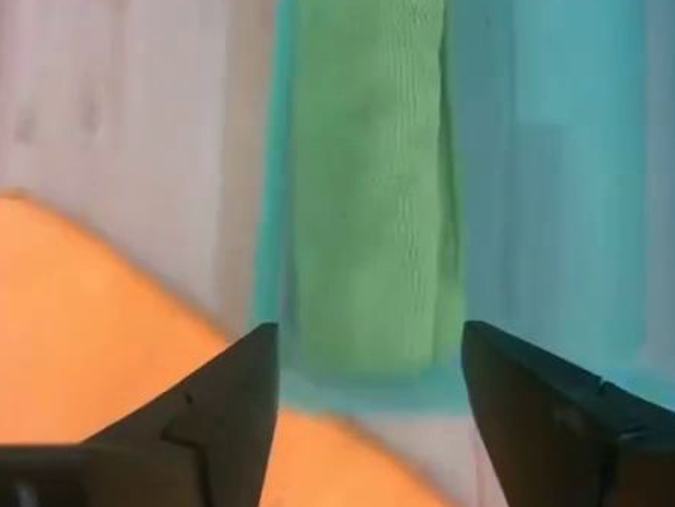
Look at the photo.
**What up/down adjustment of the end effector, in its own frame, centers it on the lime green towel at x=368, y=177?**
up by 21 mm

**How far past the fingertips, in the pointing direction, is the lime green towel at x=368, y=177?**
72 mm

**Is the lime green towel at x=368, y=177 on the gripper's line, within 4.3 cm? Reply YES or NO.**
YES

